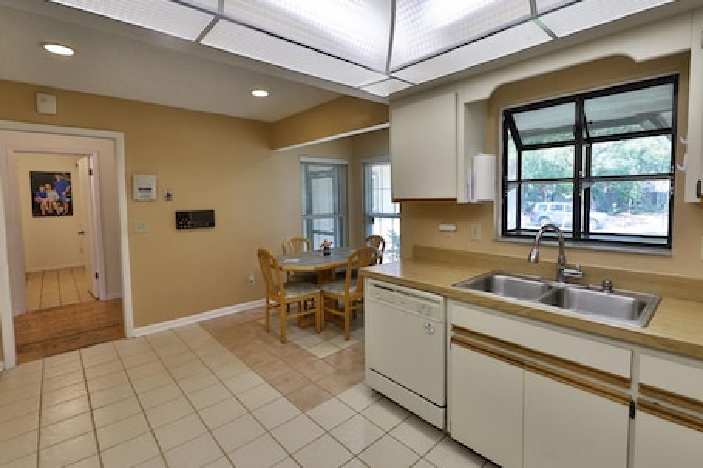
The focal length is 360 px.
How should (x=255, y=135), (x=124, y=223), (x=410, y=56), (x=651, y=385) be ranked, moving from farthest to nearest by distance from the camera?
(x=255, y=135) > (x=124, y=223) > (x=410, y=56) > (x=651, y=385)

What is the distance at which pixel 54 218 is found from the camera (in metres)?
6.79

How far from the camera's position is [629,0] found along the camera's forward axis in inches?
56.4

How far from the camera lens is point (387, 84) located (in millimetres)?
2409

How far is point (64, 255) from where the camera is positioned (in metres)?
6.99

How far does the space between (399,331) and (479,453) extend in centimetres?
75

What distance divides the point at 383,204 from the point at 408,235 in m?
2.64

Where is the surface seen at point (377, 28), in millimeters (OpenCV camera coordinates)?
(149, -1145, 1914)

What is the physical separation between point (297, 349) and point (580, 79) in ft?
9.85

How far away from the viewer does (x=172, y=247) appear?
3940 mm

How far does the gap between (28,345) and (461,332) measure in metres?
4.10

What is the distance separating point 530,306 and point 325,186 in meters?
4.34

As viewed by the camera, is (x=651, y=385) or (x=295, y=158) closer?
(x=651, y=385)

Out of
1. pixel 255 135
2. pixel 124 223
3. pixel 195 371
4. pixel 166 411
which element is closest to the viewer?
pixel 166 411

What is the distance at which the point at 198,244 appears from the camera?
4.12 meters

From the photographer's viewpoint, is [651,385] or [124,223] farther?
[124,223]

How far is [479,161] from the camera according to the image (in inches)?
91.0

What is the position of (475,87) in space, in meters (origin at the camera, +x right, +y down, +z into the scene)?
(0.81, -0.96, 2.24)

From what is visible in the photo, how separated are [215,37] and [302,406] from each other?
2.29m

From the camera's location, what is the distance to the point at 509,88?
231 cm

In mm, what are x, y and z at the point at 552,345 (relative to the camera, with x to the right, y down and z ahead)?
(896, 489, 1589)

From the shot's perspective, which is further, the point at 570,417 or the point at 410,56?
the point at 410,56

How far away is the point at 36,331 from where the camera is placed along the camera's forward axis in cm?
395
